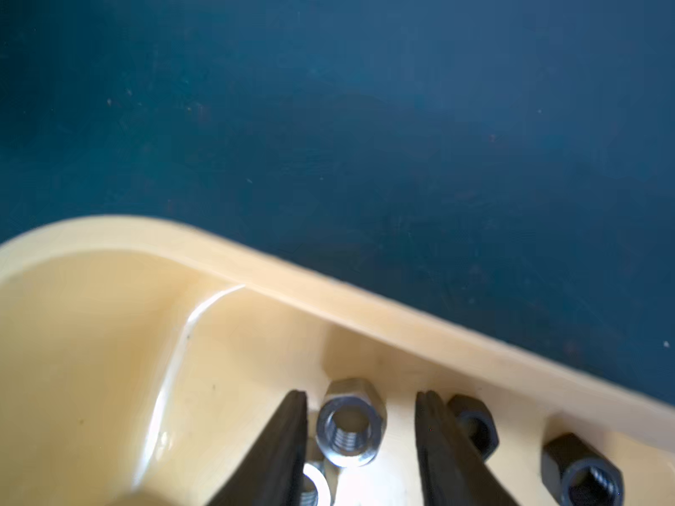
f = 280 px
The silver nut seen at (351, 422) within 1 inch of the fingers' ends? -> Yes.
